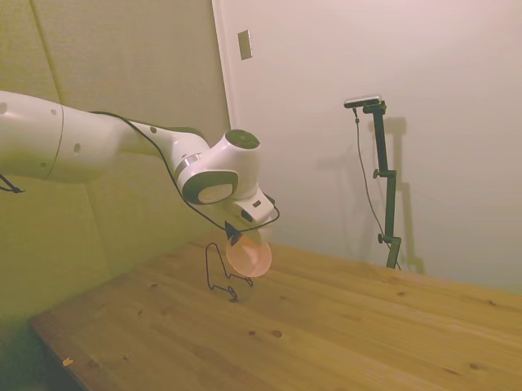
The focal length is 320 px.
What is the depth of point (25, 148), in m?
0.393
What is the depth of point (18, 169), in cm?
40.6
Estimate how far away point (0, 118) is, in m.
0.374
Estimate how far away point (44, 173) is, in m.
0.427
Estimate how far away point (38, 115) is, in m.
0.401
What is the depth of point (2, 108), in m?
0.378
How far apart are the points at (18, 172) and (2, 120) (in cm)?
7.0
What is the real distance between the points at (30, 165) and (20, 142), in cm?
3.4
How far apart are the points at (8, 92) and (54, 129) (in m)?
0.068
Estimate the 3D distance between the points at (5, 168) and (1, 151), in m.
0.026
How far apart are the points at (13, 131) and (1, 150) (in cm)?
2.6
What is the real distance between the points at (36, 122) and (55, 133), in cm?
2.3
